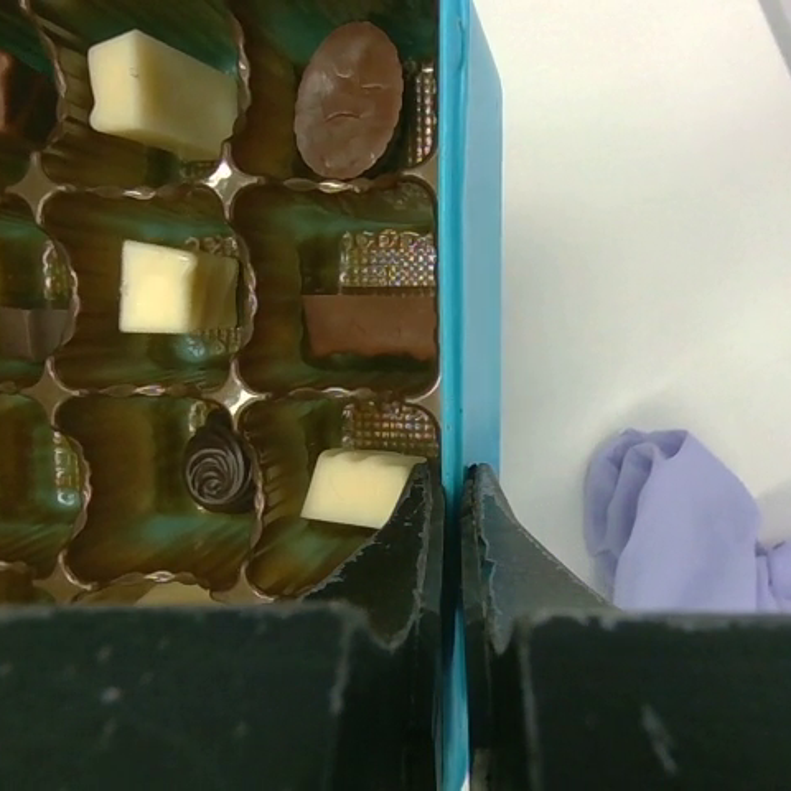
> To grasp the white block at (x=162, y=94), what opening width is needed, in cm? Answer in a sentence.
Edge to edge, the white block at (x=162, y=94) spans 2.2 centimetres.
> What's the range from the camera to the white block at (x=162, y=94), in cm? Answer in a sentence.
The distance from the camera to the white block at (x=162, y=94) is 15.8 centimetres.
